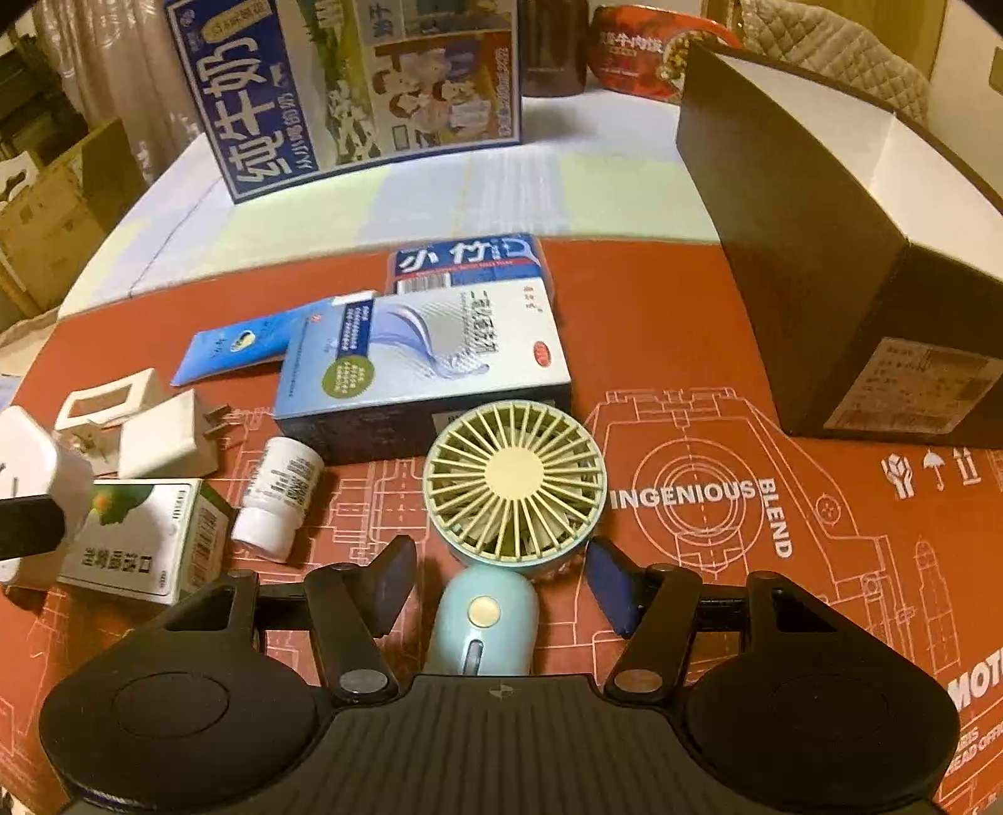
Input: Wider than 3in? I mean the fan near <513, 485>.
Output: no
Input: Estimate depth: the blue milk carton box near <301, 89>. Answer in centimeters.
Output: 27.8cm from the camera.
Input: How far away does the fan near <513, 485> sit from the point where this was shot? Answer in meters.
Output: 0.140m, roughly.
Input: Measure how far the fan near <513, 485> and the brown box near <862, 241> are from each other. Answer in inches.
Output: Around 6.1in, point to point.
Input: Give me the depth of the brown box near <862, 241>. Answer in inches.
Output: Somewhere near 4.8in.
